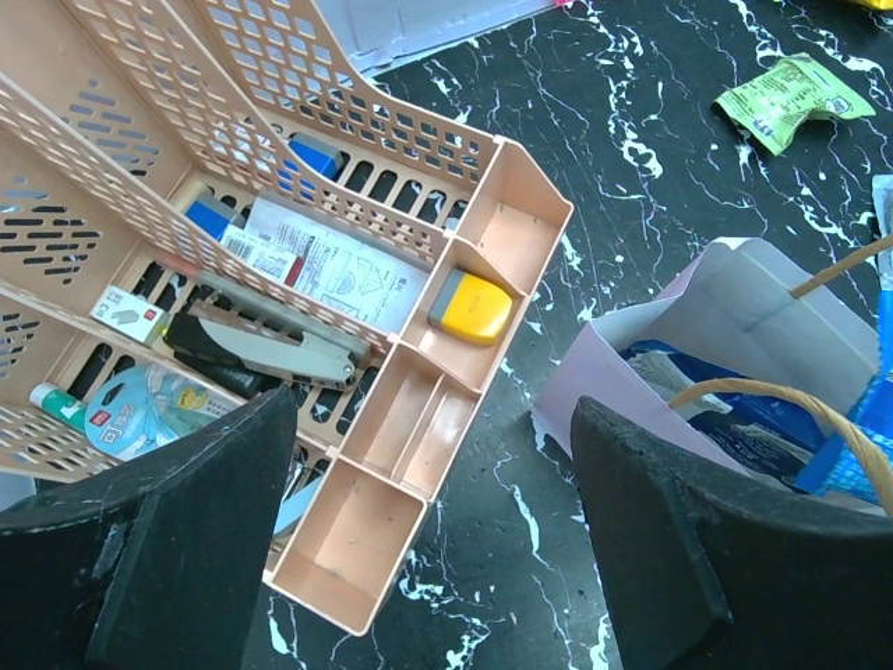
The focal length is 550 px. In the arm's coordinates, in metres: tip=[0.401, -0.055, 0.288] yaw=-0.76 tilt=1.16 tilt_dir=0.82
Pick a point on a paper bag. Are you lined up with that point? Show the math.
Paper bag: pixel (698, 314)
Where the gripper would land if lowered straight down: (446, 464)
Error right in the picture ≈ 0.130 m
Error up in the picture ≈ 0.067 m
Picture right, in the arm's axes = (cos(yaw), sin(yaw)) = (cos(-0.76), sin(-0.76)) = (0.725, -0.689)
Picture up, in the arm's axes = (-sin(yaw), cos(yaw)) = (0.689, 0.725)
Move = error right · picture right + error up · picture up = 0.130 · (0.725, -0.689) + 0.067 · (0.689, 0.725) = (0.140, -0.041) m
Goal = tip + move = (0.401, -0.055) + (0.140, -0.041) = (0.541, -0.096) m
Length of the move = √(0.140² + (-0.041)²) = 0.146 m
Lined up (within 0.02 m)? 0.146 ≥ 0.02, so no
